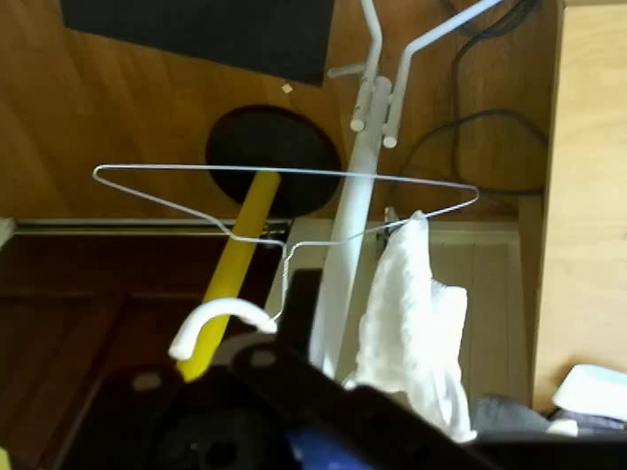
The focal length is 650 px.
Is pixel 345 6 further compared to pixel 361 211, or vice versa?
pixel 345 6

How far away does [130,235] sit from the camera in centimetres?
193.5

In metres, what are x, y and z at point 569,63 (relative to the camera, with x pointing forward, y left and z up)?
(0.571, -0.233, 0.157)

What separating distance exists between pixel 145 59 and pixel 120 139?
27.6 cm

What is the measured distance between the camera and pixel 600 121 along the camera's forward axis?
1.985 feet

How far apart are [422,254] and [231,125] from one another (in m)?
1.06

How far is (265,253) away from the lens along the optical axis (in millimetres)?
1751

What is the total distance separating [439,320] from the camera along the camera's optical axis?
24.14 inches

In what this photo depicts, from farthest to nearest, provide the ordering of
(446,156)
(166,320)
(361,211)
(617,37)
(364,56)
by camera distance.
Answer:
(166,320), (446,156), (364,56), (361,211), (617,37)

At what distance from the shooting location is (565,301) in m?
0.80

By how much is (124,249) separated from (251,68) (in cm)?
69.7

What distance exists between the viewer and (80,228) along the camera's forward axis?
2005mm

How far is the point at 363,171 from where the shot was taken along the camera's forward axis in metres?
0.85

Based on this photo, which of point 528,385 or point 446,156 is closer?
point 528,385

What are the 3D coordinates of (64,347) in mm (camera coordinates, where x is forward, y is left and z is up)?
(1688, 605, -275)

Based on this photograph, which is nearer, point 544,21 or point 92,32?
point 544,21

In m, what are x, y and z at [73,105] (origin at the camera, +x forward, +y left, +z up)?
(1.689, 0.593, 0.325)

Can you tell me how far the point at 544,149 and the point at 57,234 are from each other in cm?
139.8

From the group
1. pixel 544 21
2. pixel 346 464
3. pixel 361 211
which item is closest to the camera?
pixel 346 464

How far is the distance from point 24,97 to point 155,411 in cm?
177.9

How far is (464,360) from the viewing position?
1375 mm

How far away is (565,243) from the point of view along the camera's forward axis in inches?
28.69

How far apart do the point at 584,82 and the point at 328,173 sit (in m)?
1.06
